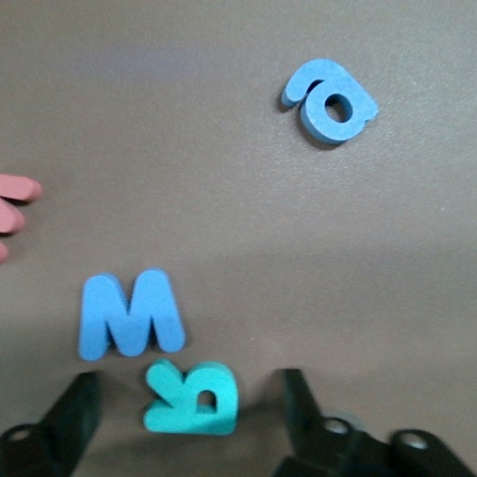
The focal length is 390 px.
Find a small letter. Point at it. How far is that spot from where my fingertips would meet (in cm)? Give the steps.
Where the fingertips would meet: at (191, 380), depth ~ 16.4 cm
Small letter: at (330, 100), depth ~ 14.9 cm
Forward = object depth - fingertip depth = 14.9 - 16.4 = -1.5 cm
Right of the fingertips ~ 5.5 cm
Down from the fingertips ~ -11.4 cm
Distance = sqrt(forward**2 + right**2 + down**2) = sqrt((-1.5)**2 + 5.5**2 + (-11.4)**2) = 12.7 cm
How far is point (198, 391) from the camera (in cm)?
14.3
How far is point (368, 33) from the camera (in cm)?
15.2
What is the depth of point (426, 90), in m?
0.15
